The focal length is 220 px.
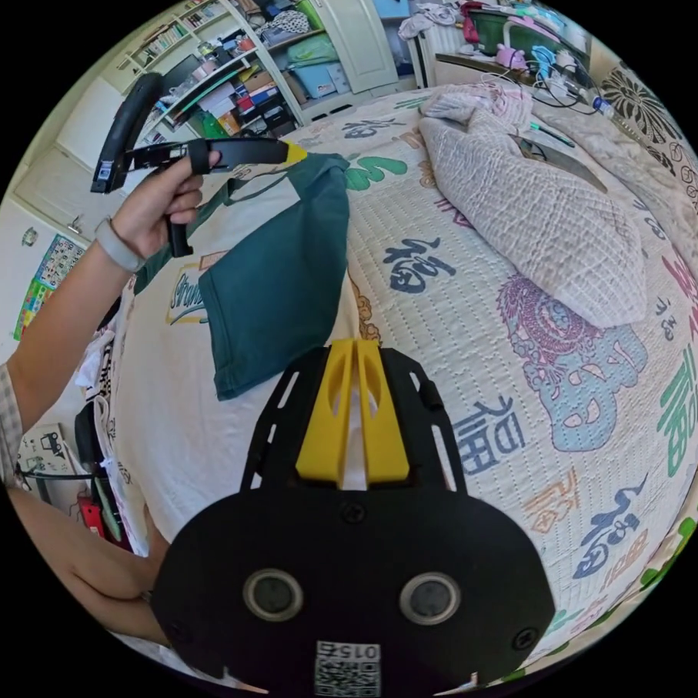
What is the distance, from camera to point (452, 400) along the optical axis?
0.127 meters

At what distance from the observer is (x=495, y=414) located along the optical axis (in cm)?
11.6

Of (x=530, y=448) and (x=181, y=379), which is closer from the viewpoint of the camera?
(x=530, y=448)

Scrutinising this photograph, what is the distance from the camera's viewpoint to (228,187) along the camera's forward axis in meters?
0.283

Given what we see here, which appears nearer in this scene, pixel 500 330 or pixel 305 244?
pixel 500 330

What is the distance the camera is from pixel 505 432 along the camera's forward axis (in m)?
0.111

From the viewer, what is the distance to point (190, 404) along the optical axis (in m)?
0.195

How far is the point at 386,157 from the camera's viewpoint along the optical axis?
191 mm

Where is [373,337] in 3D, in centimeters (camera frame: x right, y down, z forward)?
(1.8, -0.8, 15.3)

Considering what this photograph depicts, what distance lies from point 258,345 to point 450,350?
0.505 feet

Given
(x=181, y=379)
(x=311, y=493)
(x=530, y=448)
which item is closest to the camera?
(x=311, y=493)

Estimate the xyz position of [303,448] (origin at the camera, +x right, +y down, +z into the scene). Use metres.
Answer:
(-0.015, 0.032, 0.065)

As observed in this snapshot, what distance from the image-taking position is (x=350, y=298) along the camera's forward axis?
0.541 feet

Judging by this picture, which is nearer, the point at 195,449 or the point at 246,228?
the point at 195,449

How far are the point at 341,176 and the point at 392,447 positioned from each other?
26.1 cm

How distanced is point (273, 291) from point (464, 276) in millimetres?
163

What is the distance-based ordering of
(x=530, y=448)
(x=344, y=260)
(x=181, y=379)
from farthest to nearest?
(x=181, y=379) > (x=344, y=260) > (x=530, y=448)

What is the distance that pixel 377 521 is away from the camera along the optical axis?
43mm

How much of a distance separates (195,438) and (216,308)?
5.53 inches

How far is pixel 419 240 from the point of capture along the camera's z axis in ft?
0.527

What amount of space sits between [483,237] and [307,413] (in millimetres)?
174

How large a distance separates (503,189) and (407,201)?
9.1cm

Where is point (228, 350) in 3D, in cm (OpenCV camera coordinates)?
(-11.5, 0.2, 19.0)
